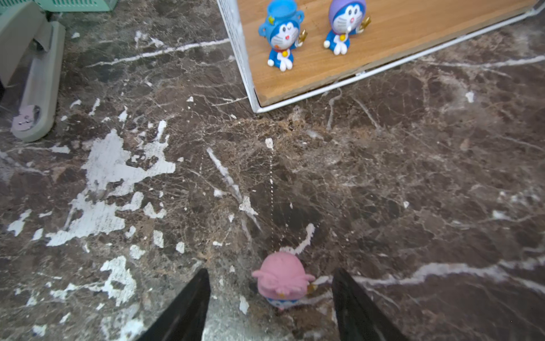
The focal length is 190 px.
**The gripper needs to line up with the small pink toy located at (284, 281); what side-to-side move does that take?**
right: 0.7 centimetres

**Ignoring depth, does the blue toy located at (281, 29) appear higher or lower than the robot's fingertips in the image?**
higher

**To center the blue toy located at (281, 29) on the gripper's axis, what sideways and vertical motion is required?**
right: 0.7 centimetres, up: 11.4 centimetres

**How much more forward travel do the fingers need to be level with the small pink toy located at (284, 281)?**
approximately 0.8 centimetres

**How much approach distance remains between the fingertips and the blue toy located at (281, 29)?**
approximately 11.5 centimetres

